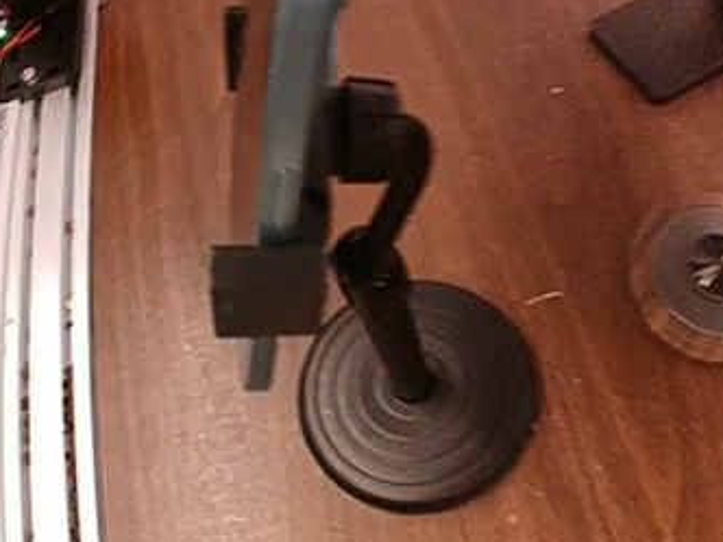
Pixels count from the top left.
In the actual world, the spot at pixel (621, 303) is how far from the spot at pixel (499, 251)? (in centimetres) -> 6.8 centimetres
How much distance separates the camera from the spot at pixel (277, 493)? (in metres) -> 0.339 metres
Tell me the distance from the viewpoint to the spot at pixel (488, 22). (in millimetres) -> 443 millimetres
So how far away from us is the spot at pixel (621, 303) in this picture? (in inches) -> 13.8 inches
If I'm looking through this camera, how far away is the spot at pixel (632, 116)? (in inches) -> 15.6 inches
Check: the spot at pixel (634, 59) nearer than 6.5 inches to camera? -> no
